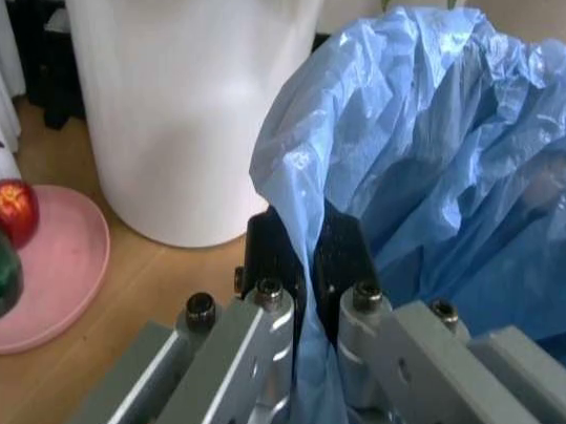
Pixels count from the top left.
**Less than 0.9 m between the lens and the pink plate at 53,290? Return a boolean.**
True

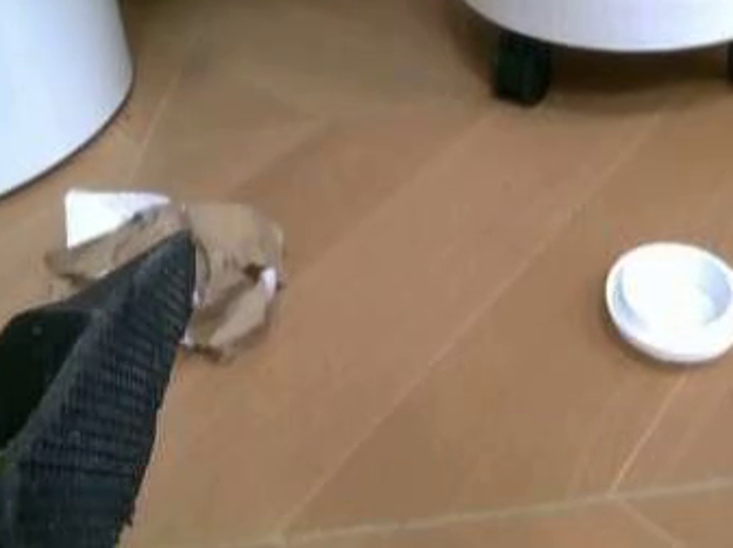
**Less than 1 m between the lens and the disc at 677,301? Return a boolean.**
True

